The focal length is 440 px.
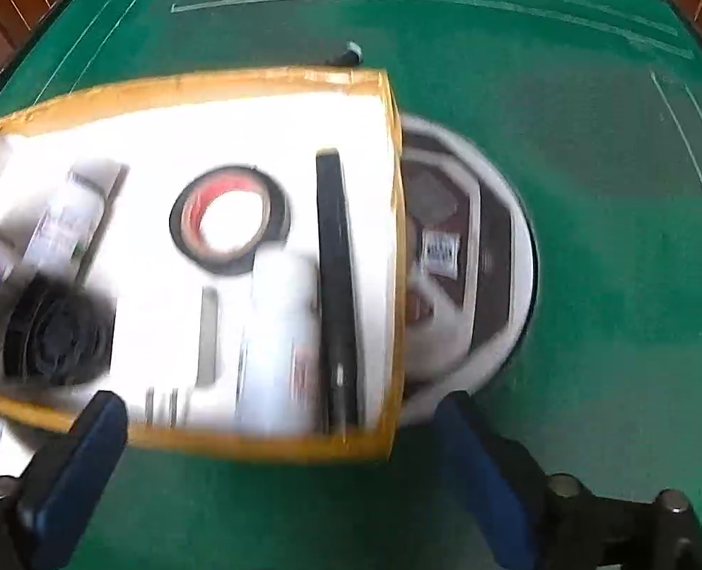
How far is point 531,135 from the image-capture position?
0.848 feet

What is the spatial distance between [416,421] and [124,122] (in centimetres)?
24.8

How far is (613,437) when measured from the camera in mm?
182

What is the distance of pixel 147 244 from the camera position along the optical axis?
22.1cm

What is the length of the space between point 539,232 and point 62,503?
0.243 metres

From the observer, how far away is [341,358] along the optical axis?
0.180m

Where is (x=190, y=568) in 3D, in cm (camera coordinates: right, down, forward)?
(-6.9, 13.4, 16.1)

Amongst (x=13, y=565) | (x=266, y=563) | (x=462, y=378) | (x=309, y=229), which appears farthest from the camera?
(x=309, y=229)

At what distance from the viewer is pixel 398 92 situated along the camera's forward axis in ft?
0.903

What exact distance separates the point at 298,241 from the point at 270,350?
0.068 meters

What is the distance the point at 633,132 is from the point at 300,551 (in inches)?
13.47

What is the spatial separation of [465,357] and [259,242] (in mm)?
112

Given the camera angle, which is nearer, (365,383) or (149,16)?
(365,383)

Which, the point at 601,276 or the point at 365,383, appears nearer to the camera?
the point at 365,383

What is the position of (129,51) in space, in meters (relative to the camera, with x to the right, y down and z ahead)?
(-0.197, -0.218, 0.320)

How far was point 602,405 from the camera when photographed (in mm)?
189

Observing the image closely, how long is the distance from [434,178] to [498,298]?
0.079 metres

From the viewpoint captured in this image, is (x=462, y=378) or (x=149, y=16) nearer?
(x=462, y=378)

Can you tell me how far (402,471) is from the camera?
181 millimetres

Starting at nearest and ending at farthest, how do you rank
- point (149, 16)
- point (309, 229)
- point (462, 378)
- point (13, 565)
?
1. point (13, 565)
2. point (462, 378)
3. point (309, 229)
4. point (149, 16)

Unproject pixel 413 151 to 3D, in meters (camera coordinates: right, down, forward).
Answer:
(0.039, -0.080, 0.252)

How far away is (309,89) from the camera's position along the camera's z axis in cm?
22.2

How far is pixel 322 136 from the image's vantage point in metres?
0.237
